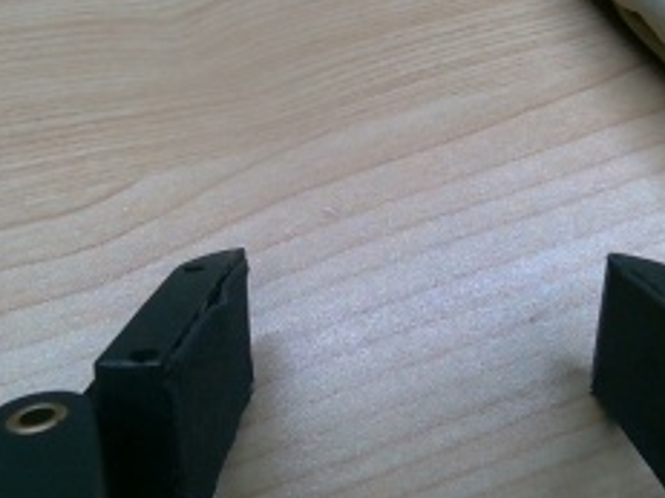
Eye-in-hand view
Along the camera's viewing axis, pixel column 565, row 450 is 99 millimetres out.
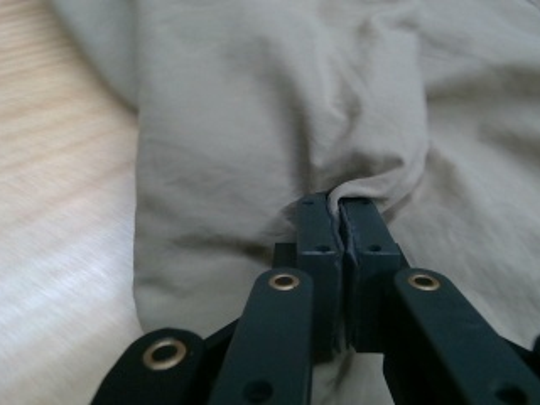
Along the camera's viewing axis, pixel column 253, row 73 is 118 millimetres out.
